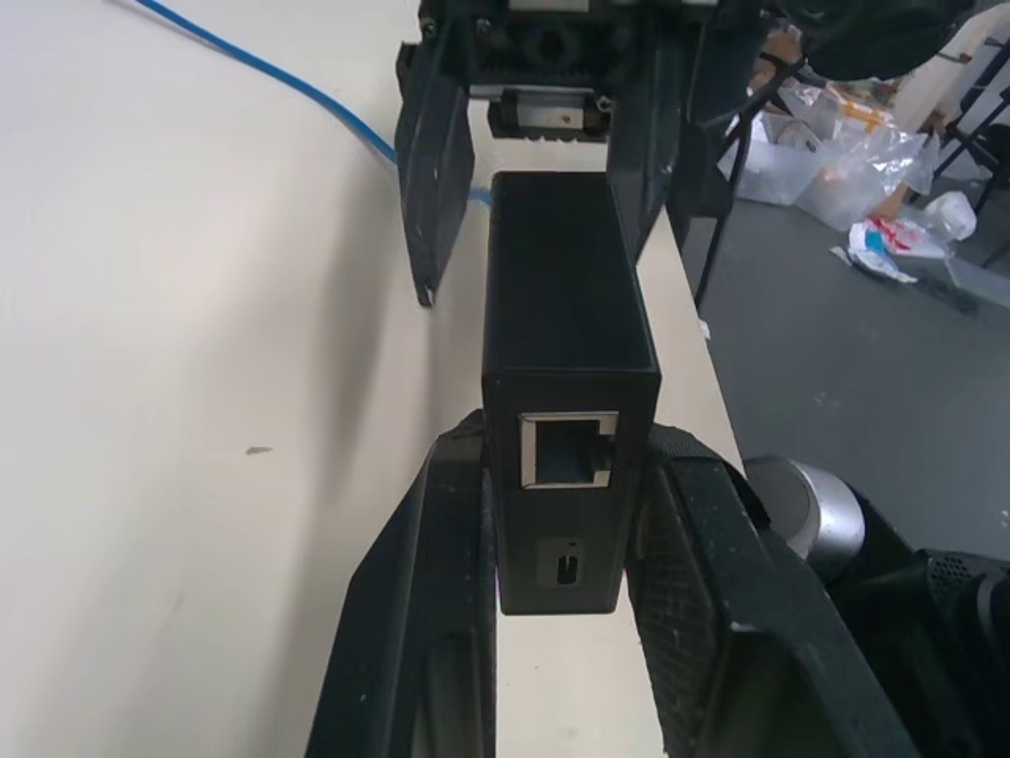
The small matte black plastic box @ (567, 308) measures 2.1 cm across.
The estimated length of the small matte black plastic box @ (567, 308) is 7.2 cm.
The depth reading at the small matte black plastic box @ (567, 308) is 7.9 cm.
